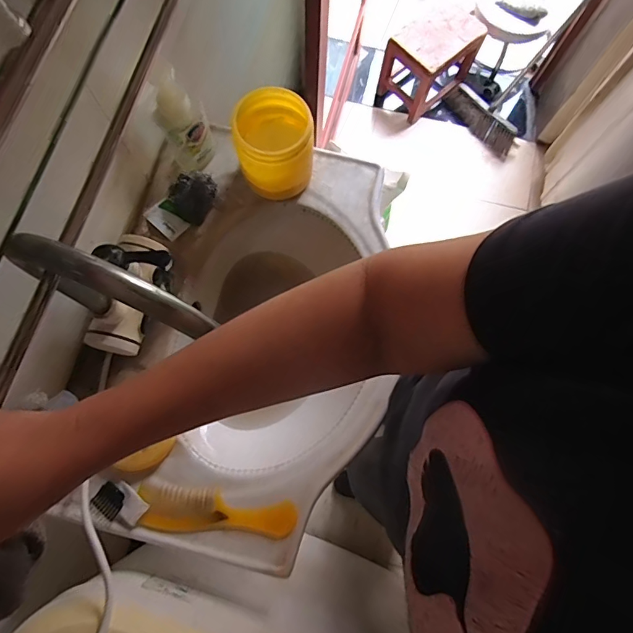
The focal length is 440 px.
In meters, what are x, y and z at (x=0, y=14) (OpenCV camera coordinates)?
(-0.196, -0.187, 0.265)

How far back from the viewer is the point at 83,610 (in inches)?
18.18

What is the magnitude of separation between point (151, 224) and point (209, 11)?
0.74 m

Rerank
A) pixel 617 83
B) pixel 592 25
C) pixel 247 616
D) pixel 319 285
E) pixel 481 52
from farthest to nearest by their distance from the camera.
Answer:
pixel 481 52 → pixel 592 25 → pixel 617 83 → pixel 247 616 → pixel 319 285

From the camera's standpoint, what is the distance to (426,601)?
235 mm

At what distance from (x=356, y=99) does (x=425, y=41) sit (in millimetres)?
348

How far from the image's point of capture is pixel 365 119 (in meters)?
1.59

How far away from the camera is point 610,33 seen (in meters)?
1.32

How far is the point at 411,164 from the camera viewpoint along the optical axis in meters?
1.62

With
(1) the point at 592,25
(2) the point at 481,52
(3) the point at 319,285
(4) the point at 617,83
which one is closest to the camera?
(3) the point at 319,285

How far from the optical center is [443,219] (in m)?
1.60

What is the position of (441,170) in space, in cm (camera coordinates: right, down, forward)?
(45.9, -54.2, 160.2)

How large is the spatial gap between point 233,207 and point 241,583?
541 millimetres

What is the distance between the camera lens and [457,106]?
5.250ft

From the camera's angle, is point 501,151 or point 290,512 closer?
point 290,512

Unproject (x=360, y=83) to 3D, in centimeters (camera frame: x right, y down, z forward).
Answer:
(16.9, -89.8, 165.6)

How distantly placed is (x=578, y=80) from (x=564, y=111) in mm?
262

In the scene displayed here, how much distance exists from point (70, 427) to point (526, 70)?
1.91m

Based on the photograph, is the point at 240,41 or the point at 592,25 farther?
the point at 592,25

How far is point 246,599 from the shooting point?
578 mm

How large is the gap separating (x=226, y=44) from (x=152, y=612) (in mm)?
1242

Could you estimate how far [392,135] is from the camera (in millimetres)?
1610

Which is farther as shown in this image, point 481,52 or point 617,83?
point 481,52
